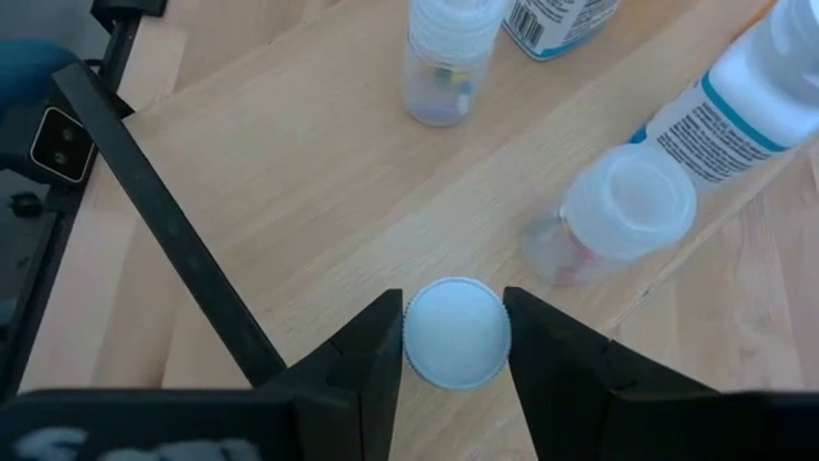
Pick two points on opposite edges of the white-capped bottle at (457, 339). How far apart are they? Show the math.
Real size ≈ 2.4 cm
Edges: (457, 277), (457, 389)
Size in the image = 389 - 277 = 112 px
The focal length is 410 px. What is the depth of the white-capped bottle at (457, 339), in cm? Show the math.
Depth = focal length * real size / size in the image = 410 * 2.4 / 112 = 8.8 cm
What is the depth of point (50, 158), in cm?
27.8
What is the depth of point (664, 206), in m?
0.11
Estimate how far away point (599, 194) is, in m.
0.12
